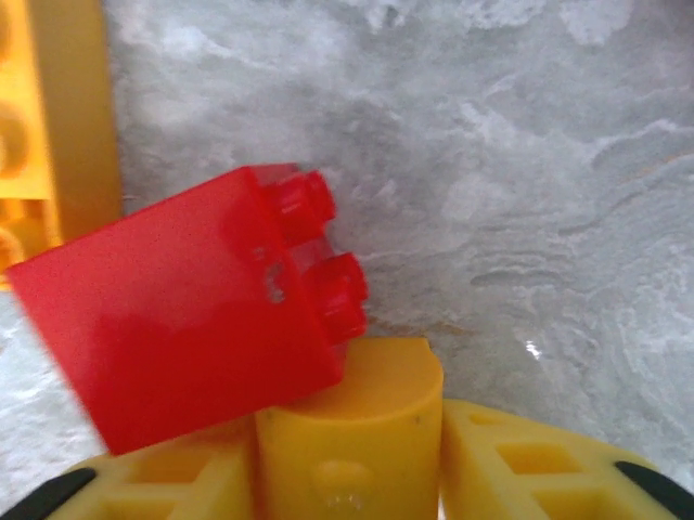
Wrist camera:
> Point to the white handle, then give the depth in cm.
I don't see a white handle.
> Estimate the distance from the camera to the spot at <121, 171>. Report lengths in cm. Roughly is fine.
8 cm
